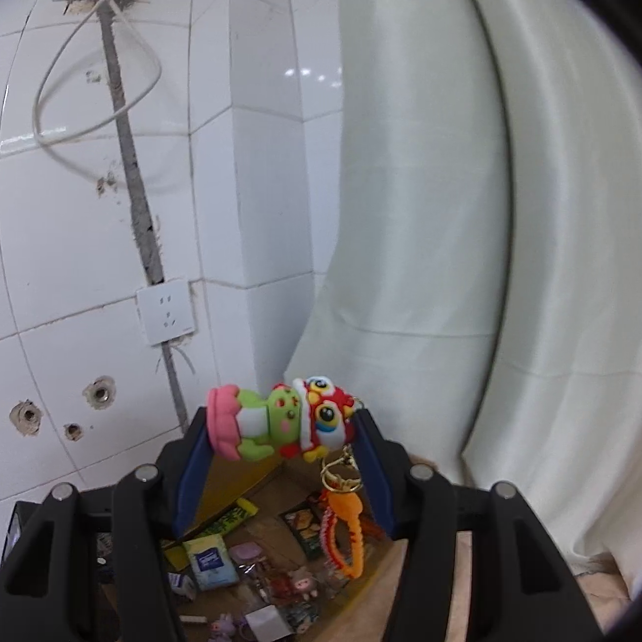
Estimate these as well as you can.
Input: Compared with the blue tissue package at (x=212, y=567), does the plush toy at (x=305, y=418) need the focus ring turned more toward minimum focus?
A. yes
B. no
Output: A.
Input: If the camera were focused on the plush toy at (x=305, y=418), would switching to the blue tissue package at (x=212, y=567) mean focusing farther away?
A. yes
B. no
Output: A.
Input: If the photo is cropped starting at the lower edge, would the blue tissue package at (x=212, y=567) be removed before the plush toy at (x=305, y=418)?
A. yes
B. no
Output: A.
